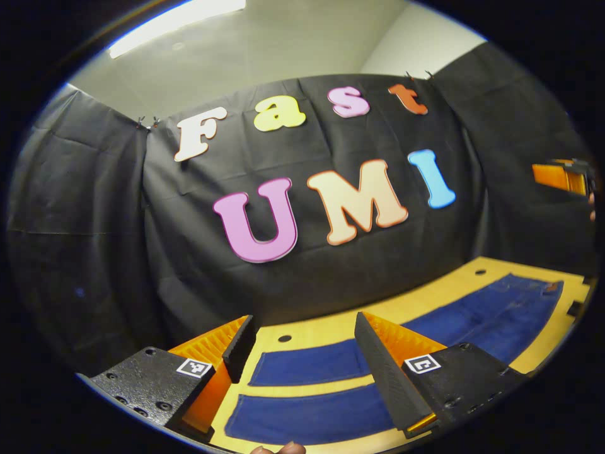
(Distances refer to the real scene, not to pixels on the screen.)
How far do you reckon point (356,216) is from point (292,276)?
35.2 centimeters
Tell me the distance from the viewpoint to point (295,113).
70.9 centimeters
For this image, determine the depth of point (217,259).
73.4 centimeters
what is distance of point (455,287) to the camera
60.8 centimeters
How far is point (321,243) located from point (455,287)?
60.4 centimeters
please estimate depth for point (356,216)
72.7 centimeters
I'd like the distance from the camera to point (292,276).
74.4 centimeters
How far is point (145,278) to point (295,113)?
104.2 centimeters
